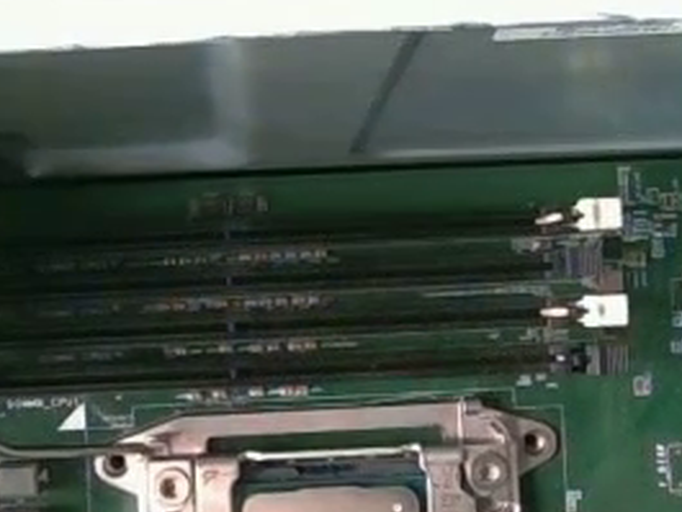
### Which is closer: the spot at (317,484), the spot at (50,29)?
spot at (50,29)

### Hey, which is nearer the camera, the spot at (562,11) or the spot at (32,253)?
spot at (562,11)

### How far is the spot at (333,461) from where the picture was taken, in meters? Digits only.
0.224

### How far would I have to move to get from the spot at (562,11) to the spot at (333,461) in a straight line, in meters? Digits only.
0.155

